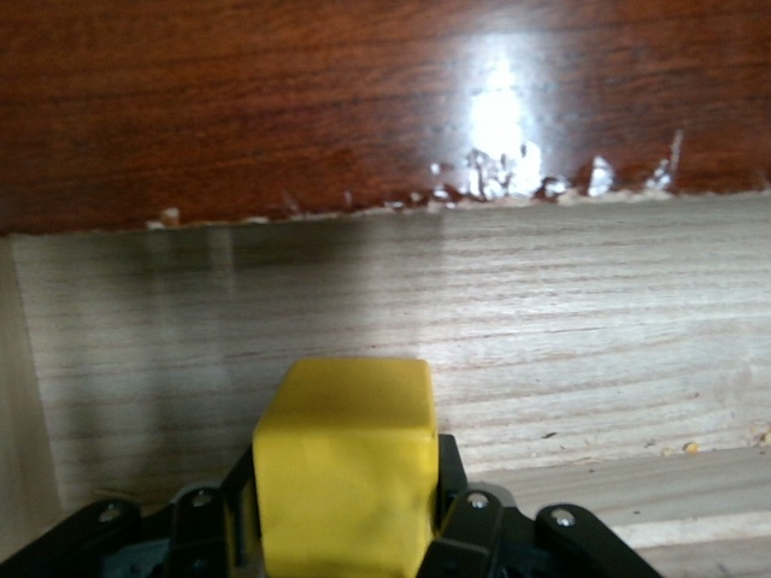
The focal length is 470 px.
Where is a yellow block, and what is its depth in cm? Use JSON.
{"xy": [346, 446], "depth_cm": 11.8}
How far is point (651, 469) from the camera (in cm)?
17.2
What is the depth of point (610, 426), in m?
0.178
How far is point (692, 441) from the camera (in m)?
0.180
